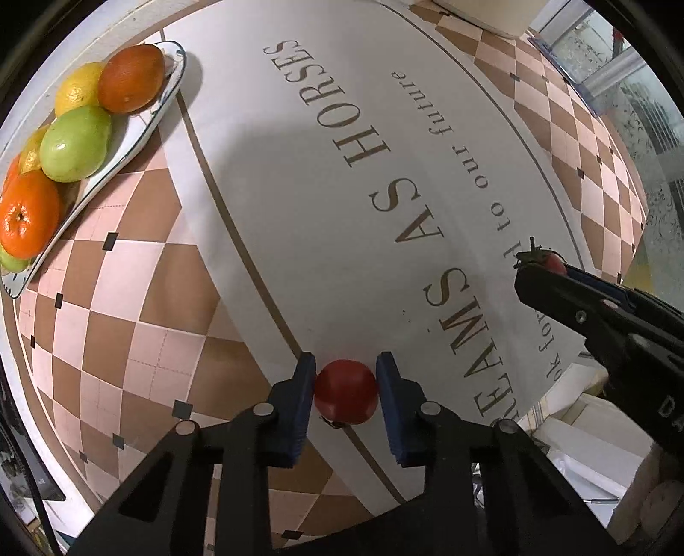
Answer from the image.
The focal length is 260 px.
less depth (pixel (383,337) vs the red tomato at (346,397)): The red tomato at (346,397)
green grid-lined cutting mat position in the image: Not in view
